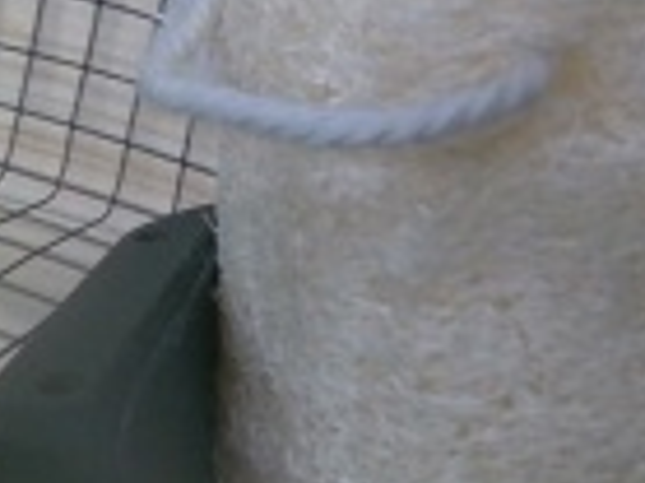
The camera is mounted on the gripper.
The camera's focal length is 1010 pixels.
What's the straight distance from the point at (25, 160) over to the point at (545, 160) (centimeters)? 18.2 cm
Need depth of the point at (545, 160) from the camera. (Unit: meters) 0.064 m
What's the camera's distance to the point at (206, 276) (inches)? 3.5 in
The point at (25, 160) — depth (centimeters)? 22.9 cm
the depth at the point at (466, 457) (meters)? 0.070 m
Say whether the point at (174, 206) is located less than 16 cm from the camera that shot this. No
